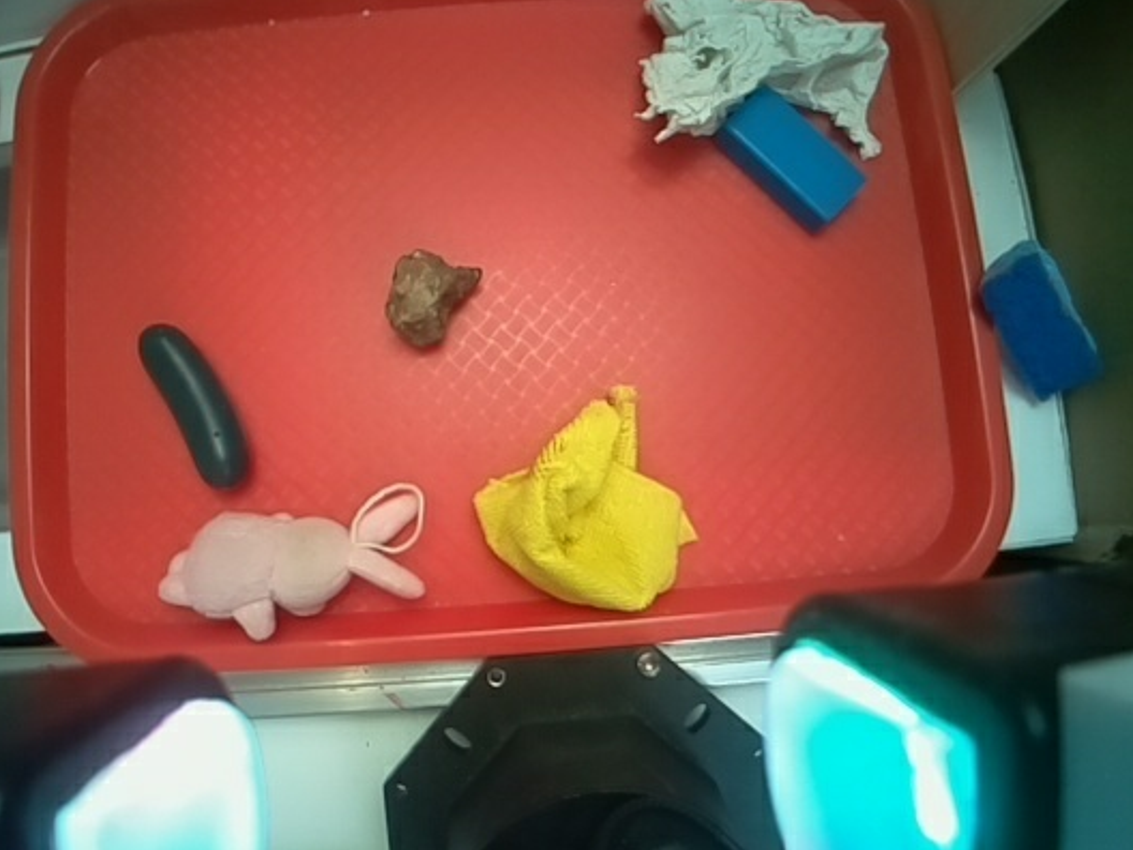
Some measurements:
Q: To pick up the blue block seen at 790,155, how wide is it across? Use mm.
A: 36
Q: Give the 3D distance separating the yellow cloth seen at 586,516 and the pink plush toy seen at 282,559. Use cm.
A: 12.2
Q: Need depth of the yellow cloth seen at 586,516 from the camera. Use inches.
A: 11.0
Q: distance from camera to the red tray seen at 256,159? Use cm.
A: 32.1
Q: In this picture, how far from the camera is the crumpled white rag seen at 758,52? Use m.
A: 0.304
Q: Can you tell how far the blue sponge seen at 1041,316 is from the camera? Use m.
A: 0.286
